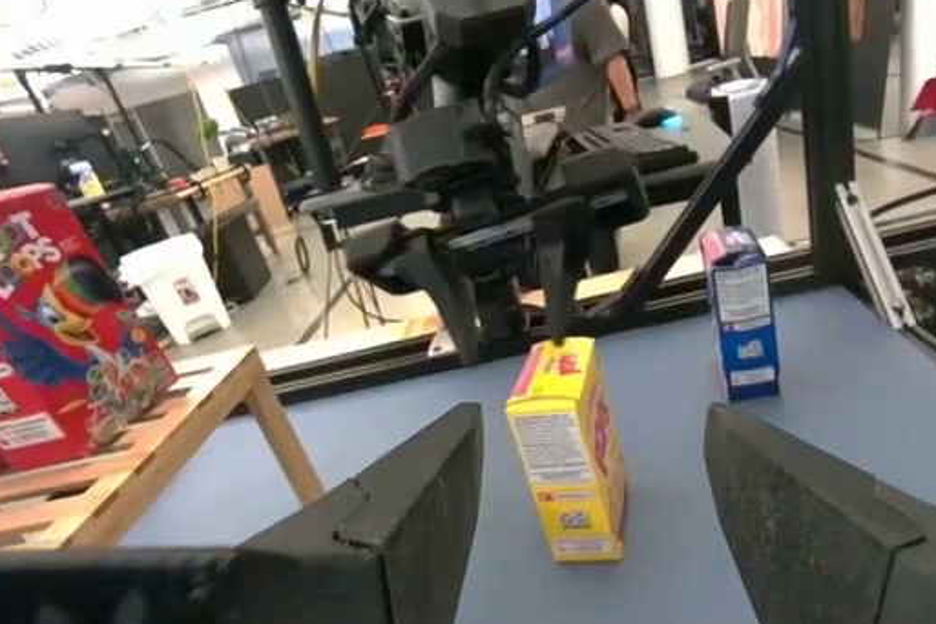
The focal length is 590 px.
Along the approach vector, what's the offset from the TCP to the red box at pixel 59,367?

Around 0.153 meters to go.

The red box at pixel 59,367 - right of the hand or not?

No

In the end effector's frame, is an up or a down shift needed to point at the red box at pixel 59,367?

You'd move down.

